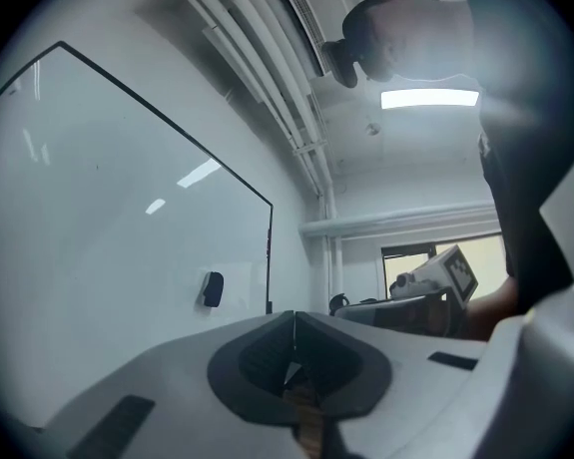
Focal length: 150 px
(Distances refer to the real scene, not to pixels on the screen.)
Kindly provide the distance between the spot at (213, 192) and the spot at (343, 211). Answer: 2.20 meters
Find out if the spot at (313, 239) is farther than 1.4 meters from the camera
Answer yes or no. Answer: Yes
Do you think the spot at (213, 192) or the spot at (327, 263) is closer to the camera? Answer: The spot at (213, 192)
Could you work out the distance between the spot at (297, 209) and the spot at (217, 149)? Answer: 1.51 meters
The spot at (217, 149) — depth? Answer: 0.99 meters
In this photo, does the spot at (311, 195) lie less than 1 meter from the point the shot was taken from? Answer yes or no. Answer: No
